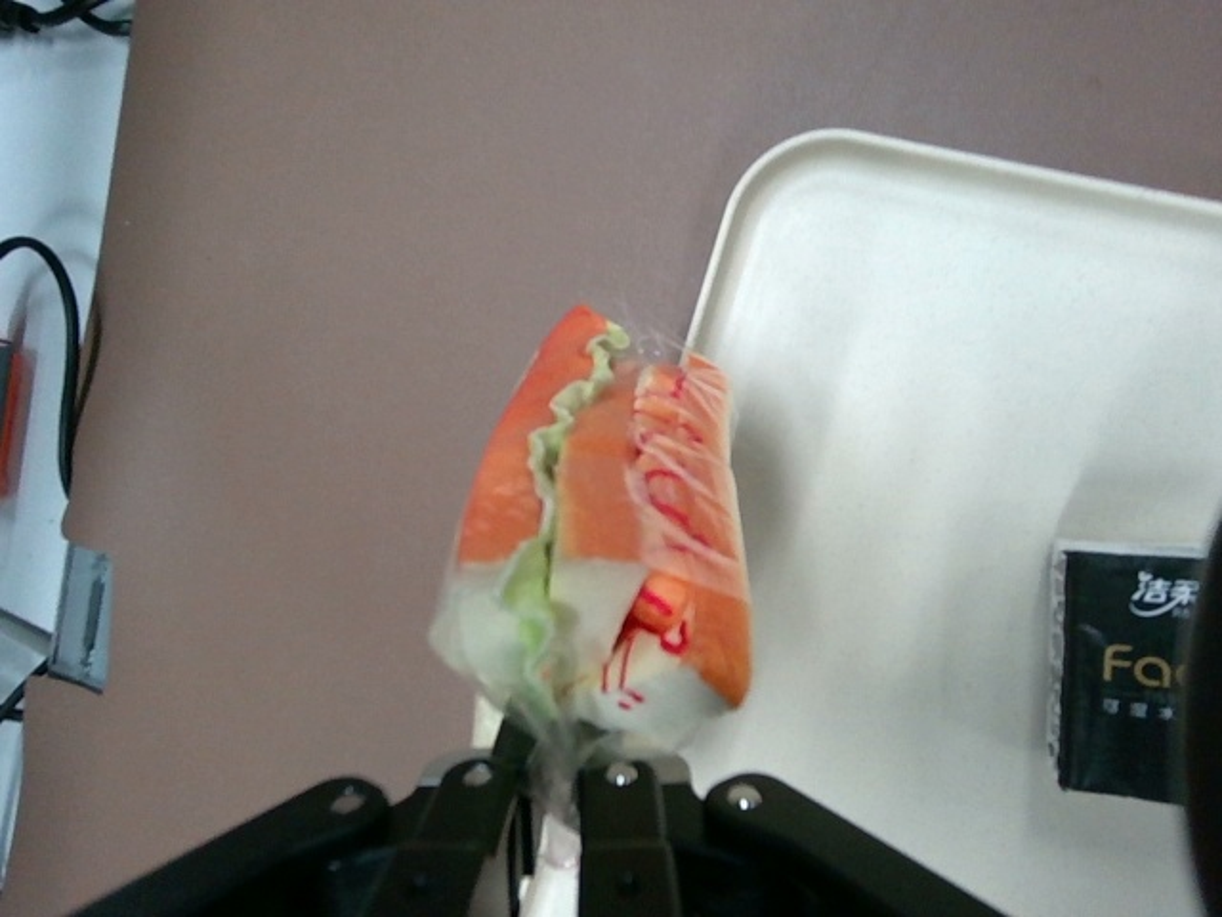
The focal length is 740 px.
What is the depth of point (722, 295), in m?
0.261
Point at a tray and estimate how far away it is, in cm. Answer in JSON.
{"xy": [917, 365], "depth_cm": 24.4}
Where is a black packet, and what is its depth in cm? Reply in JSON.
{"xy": [1131, 673], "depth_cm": 20.4}
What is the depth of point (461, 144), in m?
0.292
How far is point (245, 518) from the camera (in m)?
0.337
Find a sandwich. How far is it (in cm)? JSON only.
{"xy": [611, 545], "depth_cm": 12.8}
